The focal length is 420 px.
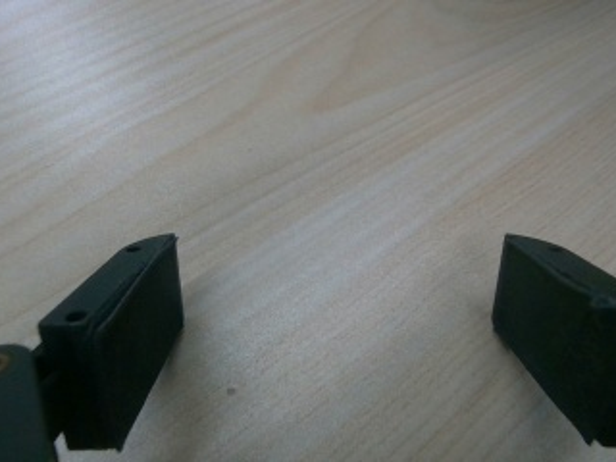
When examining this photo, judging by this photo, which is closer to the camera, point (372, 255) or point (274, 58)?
point (372, 255)

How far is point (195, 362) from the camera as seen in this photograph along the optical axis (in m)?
0.100

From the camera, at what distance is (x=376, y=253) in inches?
4.55

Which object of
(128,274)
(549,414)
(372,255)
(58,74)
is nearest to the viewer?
(128,274)

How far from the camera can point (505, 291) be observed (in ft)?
0.291

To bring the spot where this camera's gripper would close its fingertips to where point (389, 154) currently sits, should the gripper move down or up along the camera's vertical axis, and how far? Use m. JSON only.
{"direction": "up", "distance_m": 0.032}

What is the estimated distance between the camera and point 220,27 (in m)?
0.165

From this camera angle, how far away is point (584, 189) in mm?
128

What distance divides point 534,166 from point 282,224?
8.2 centimetres

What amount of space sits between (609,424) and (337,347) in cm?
5.5

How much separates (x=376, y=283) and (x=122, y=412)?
0.067 m

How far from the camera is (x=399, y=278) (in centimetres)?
11.2

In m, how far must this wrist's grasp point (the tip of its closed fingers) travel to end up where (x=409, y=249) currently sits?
0.019

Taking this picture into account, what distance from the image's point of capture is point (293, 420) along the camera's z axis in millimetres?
94

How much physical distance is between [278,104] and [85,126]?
0.064 meters

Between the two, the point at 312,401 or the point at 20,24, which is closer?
the point at 312,401

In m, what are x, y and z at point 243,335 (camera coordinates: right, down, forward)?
(-0.016, 0.026, 0.103)

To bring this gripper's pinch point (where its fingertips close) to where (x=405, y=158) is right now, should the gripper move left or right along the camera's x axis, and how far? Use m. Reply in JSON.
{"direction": "right", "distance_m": 0.021}

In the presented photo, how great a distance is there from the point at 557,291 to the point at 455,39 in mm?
126

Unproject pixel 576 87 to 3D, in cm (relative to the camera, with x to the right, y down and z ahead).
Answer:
(9.8, -5.2, 15.2)

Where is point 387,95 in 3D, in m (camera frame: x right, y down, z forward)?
(0.028, -0.048, 0.147)

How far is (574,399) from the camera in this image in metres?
0.071

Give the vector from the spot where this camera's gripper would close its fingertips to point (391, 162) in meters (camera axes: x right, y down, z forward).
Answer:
(0.017, -0.029, 0.018)

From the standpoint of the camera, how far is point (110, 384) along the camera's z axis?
6.1cm

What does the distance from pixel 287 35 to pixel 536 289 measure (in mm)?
132

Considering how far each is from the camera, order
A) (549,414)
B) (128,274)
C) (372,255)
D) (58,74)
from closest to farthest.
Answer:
(128,274) < (549,414) < (372,255) < (58,74)

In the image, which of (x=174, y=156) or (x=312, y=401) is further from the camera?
(x=174, y=156)
